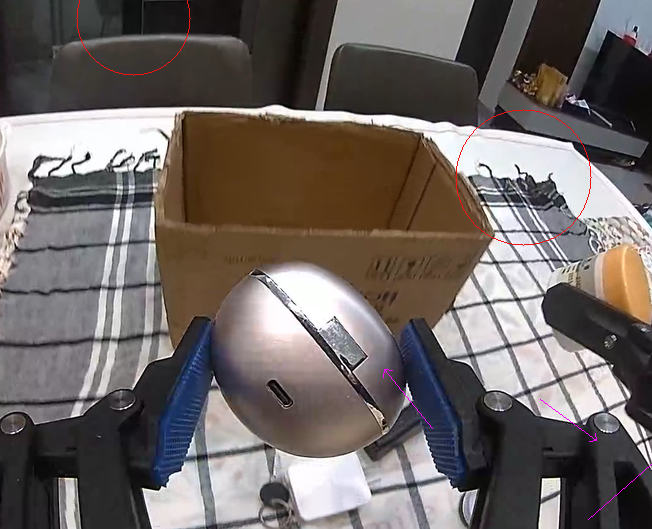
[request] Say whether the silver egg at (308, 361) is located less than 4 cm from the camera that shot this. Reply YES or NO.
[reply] NO.
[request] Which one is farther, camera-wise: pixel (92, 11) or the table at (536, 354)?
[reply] Pixel (92, 11).
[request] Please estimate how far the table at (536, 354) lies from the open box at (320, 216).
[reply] 29.0 cm.
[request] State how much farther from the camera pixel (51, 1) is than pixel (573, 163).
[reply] 15.2 cm.
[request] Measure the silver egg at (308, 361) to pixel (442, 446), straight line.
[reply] 4.0 cm.
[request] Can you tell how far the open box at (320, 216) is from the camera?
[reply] 40.5 cm.
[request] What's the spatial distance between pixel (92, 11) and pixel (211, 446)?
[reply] 155.2 cm.
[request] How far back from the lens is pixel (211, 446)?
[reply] 26.9 cm.
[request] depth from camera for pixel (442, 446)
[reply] 8.0 cm.
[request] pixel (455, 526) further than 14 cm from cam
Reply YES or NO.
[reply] YES.
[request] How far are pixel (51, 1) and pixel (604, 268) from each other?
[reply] 171.5 cm.
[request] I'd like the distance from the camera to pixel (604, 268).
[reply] 12.4 cm.
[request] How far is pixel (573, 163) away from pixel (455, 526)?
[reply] 86.6 cm.
